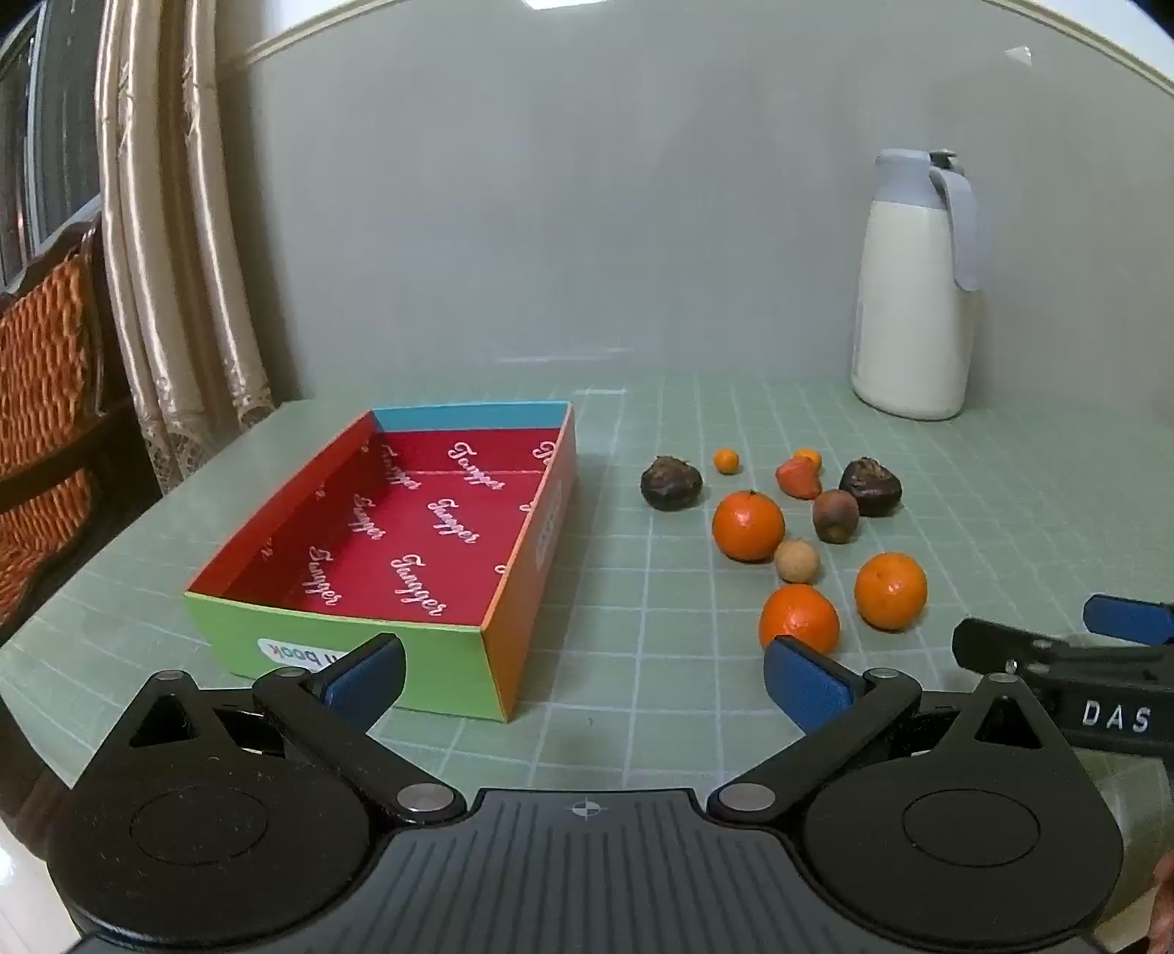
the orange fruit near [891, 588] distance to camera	23.3 centimetres.
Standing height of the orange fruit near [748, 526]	3.4 centimetres.
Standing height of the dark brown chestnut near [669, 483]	2.4 centimetres.
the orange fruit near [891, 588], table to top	3.5 centimetres.
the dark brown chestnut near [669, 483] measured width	4.0 centimetres.
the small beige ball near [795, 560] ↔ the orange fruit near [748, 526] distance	3.3 centimetres.
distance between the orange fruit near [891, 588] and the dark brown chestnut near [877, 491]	11.3 centimetres.
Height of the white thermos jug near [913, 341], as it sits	24.9 centimetres.
